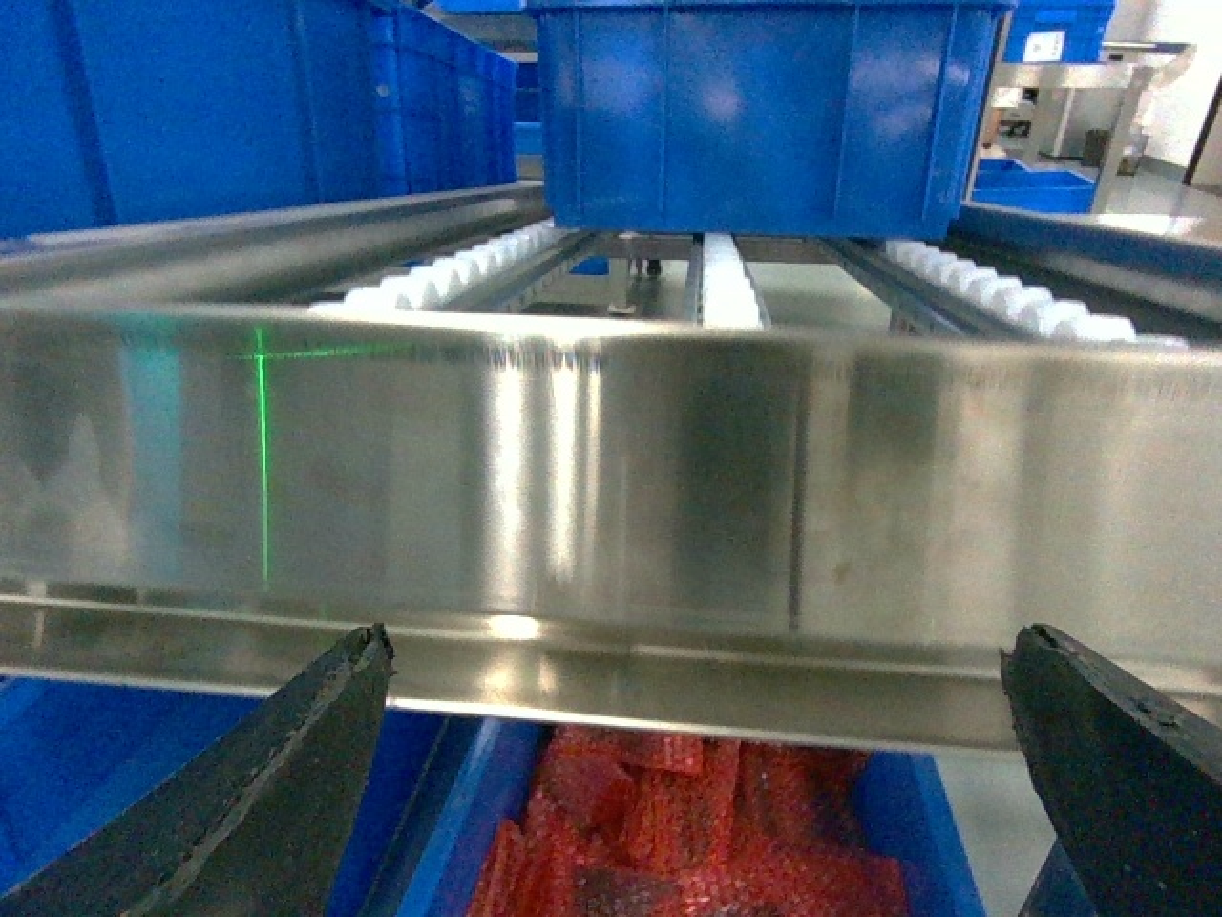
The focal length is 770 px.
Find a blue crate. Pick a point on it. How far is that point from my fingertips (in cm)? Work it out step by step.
Where the fingertips would meet: at (691, 648), depth ≈ 10.1 cm
Blue crate: at (766, 113), depth ≈ 58.6 cm
Forward = object depth - fingertip depth = 58.6 - 10.1 = 48.5 cm
Right of the fingertips ≈ 10.1 cm
Down from the fingertips ≈ -29.9 cm
Straight-line distance = √(forward² + right² + down²) = √(48.5² + 10.1² + (-29.9)²) = 57.9 cm
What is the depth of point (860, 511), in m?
0.175
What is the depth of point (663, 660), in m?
0.201
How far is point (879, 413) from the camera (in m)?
0.166
